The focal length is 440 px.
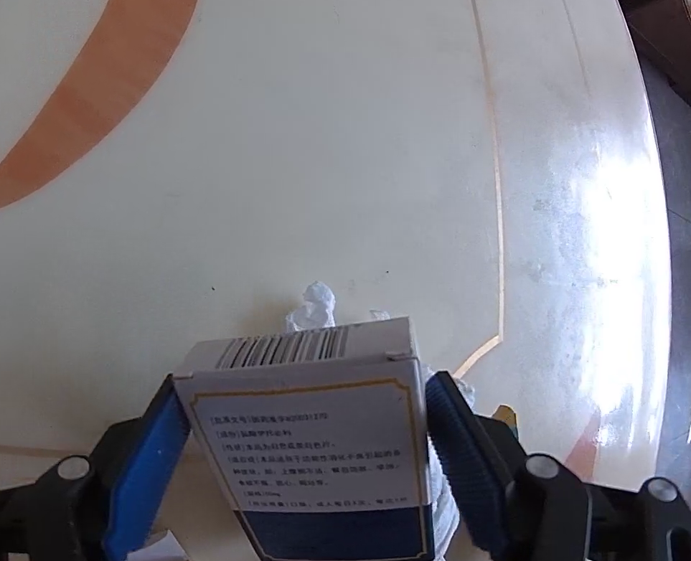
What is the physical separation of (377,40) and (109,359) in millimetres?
172

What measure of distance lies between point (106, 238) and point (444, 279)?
5.31 inches

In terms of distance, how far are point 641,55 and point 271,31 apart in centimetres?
173.7

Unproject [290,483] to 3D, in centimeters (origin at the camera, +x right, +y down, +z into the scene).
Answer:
(-1.4, 5.4, 10.9)

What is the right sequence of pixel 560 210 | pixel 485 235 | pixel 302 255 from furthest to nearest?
pixel 560 210
pixel 485 235
pixel 302 255

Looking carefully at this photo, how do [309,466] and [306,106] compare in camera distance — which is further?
[306,106]

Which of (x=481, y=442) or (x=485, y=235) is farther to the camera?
(x=485, y=235)

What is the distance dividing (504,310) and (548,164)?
9.0cm

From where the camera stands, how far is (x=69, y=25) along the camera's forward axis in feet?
0.408

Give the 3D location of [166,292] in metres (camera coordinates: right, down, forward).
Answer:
(-0.060, 0.004, 0.140)

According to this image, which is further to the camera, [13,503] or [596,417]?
[596,417]

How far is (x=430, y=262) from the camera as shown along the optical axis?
184 millimetres

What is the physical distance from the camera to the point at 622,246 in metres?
0.254

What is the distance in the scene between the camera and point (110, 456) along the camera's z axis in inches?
3.03

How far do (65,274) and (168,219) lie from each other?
4.1 centimetres

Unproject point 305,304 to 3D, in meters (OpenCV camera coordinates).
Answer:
(-0.014, 0.008, 0.156)

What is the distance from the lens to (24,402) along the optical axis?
0.116m

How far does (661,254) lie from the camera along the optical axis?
0.283m

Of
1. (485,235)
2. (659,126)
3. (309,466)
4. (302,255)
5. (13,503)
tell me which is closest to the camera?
(13,503)

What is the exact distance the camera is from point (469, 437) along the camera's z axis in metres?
0.089

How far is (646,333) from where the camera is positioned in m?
0.267

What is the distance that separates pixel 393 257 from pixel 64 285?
0.124 m

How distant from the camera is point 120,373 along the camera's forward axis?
0.132m
